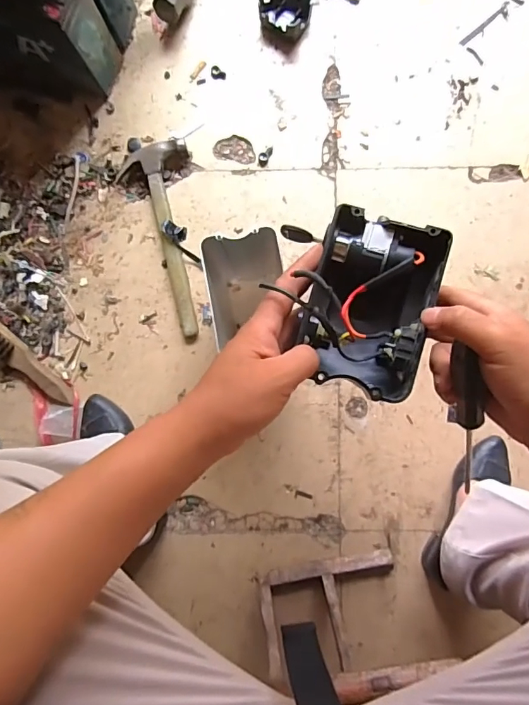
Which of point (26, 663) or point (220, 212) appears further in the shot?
point (220, 212)

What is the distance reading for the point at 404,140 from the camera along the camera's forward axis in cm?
74.8

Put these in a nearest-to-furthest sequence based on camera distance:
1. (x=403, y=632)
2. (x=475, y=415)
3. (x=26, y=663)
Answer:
(x=26, y=663) < (x=475, y=415) < (x=403, y=632)

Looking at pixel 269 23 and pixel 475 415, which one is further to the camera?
pixel 269 23

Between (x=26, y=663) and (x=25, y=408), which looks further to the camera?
(x=25, y=408)

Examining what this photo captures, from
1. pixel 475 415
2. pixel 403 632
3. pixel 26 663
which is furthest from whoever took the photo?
pixel 403 632

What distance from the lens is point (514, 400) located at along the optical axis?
11.23 inches

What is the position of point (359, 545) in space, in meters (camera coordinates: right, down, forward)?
(0.155, 0.314, 0.730)

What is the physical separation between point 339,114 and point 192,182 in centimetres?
27.7

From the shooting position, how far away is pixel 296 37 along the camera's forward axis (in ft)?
2.441

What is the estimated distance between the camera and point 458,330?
0.291 m

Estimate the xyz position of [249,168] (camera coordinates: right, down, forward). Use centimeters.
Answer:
(-2.4, -31.4, 75.9)

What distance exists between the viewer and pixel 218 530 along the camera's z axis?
74.0 centimetres

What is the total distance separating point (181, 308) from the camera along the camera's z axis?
0.737 m

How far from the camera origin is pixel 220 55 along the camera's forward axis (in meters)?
0.764

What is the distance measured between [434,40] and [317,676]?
919 mm

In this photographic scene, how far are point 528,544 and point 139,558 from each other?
0.560 m

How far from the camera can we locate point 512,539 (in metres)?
0.522

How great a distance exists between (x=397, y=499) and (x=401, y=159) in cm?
56.7

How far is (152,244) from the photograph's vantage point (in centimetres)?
76.1

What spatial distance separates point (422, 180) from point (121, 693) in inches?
30.55

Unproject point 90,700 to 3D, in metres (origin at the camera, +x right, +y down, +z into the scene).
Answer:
(-0.120, 0.241, 0.317)

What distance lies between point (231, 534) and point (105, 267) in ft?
1.611
